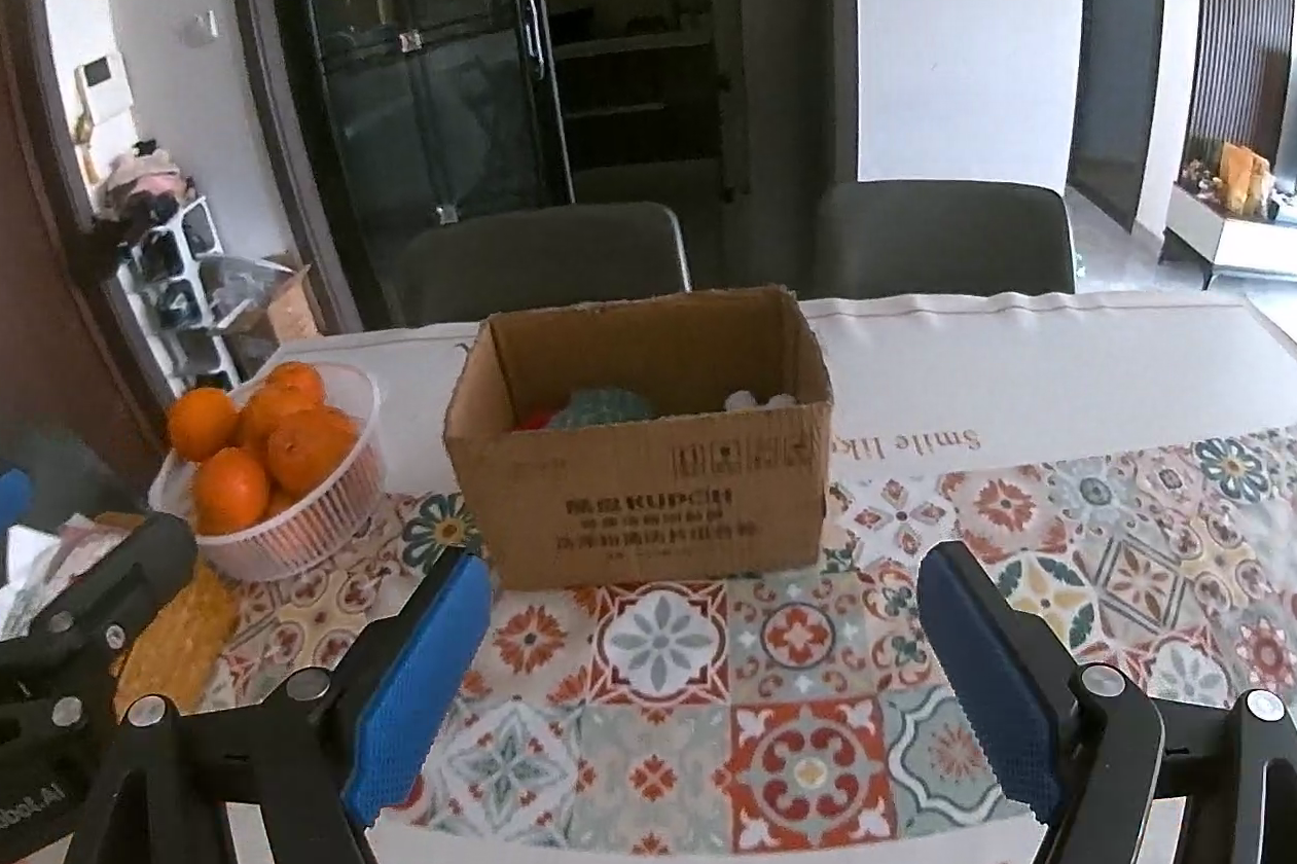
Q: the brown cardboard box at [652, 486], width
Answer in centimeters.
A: 22.8 centimeters
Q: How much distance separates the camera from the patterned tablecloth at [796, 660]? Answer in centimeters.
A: 38.5 centimeters
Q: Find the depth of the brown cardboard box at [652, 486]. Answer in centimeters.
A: 38.0 centimeters
